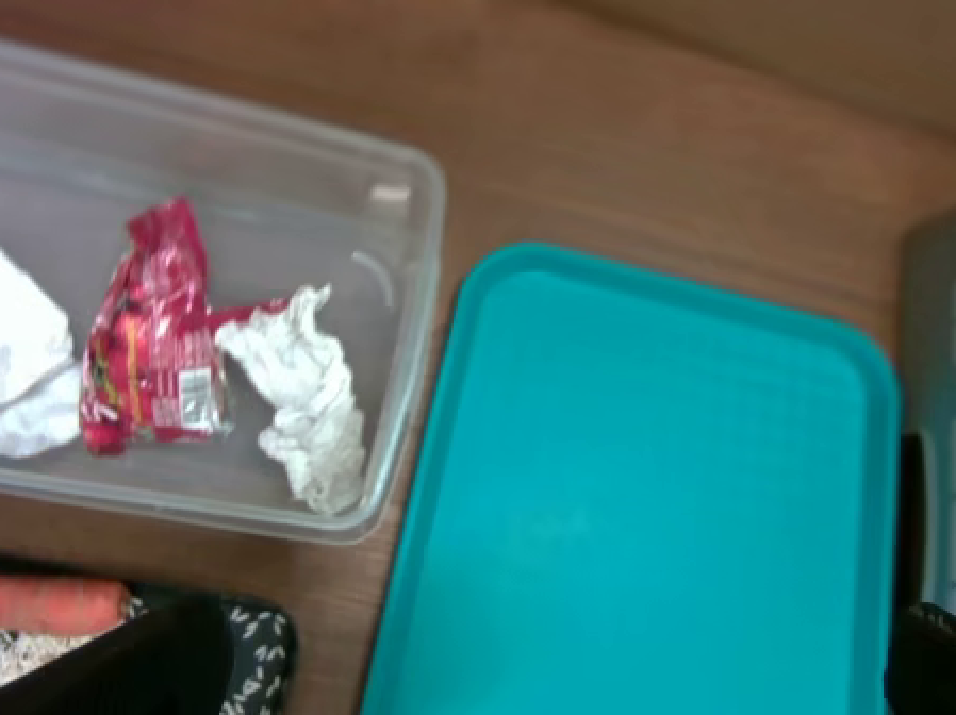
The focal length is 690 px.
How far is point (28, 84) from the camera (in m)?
0.32
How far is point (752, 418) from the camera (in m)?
0.46
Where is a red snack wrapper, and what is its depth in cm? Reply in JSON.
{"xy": [156, 401], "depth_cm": 35.8}
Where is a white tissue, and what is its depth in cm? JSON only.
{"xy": [288, 354], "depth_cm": 37.7}
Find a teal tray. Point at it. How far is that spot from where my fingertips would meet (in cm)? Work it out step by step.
Where the fingertips would meet: pixel (555, 629), depth ~ 9.5 cm
Teal tray: pixel (637, 607), depth ~ 40.9 cm
Ahead = object depth - fingertip depth = 40.9 - 9.5 = 31.4 cm
Right of the fingertips ~ 4.5 cm
Down from the fingertips ~ 9.8 cm
Total distance = sqrt(ahead**2 + right**2 + down**2) = sqrt(31.4**2 + 4.5**2 + 9.8**2) = 33.2 cm
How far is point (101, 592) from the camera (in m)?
0.33
